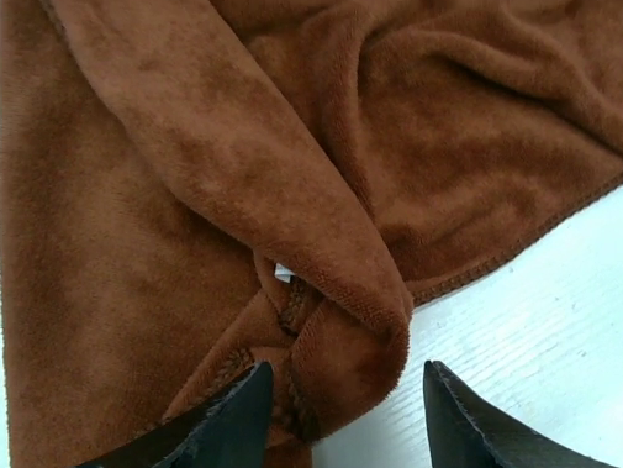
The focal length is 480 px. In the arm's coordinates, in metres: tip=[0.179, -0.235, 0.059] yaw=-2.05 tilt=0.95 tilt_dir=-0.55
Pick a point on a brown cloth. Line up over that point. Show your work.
Brown cloth: pixel (383, 142)
Where the gripper would land: (345, 367)
Gap right in the image: about 0.016 m
Gap up in the image: about 0.093 m
Image right, in the arm's axes = (cos(yaw), sin(yaw)) = (cos(-2.05), sin(-2.05)) = (-0.461, -0.887)
Image up, in the arm's axes = (-sin(yaw), cos(yaw)) = (0.887, -0.461)
Move = gap right * image right + gap up * image up = 0.016 * (-0.461, -0.887) + 0.093 * (0.887, -0.461) = (0.075, -0.057) m
Target = tip + move = (0.179, -0.235) + (0.075, -0.057) = (0.254, -0.292) m
Distance to move = sqrt(0.075^2 + (-0.057)^2) = 0.094 m
Lined up before the move (within 0.02 m)? 0.094 >= 0.02, so no
